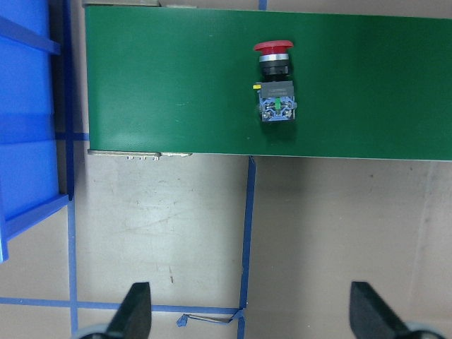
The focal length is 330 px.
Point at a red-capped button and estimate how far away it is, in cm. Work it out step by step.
Position in the image: (277, 46)
Endpoints: (253, 49), (293, 45)
Size in pixels = √((293 - 253)² + (49 - 45)²) = 40 px
True size ≈ 4.1 cm
Depth = focal length · true size / size in pixels = 330 · 4.1 / 40 = 33.8 cm
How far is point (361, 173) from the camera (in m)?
0.439
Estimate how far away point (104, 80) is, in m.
0.347
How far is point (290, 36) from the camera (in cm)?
34.5
